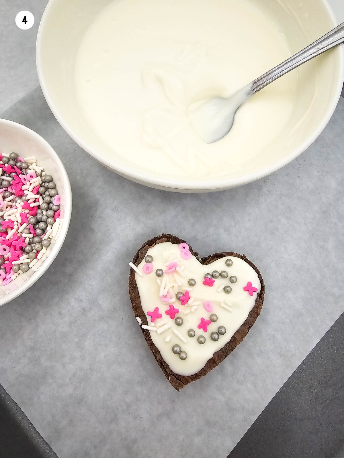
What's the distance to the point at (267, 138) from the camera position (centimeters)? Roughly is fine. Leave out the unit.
24

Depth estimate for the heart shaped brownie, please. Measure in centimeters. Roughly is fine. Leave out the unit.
25

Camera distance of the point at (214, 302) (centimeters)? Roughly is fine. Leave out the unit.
25

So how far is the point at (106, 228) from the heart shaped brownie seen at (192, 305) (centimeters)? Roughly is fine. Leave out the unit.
7

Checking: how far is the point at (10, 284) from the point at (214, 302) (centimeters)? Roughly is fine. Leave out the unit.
10

